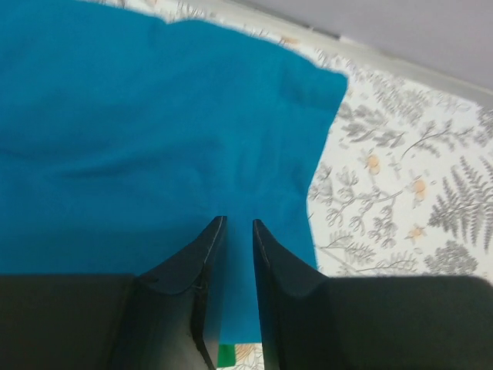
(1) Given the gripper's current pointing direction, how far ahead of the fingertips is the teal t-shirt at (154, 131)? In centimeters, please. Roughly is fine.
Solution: 5
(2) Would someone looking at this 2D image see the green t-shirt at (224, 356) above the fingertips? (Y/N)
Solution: N.
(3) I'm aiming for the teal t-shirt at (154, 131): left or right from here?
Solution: left
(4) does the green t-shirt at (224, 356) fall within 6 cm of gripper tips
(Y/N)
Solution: N.
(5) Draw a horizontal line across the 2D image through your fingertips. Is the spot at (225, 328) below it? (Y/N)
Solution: Y.
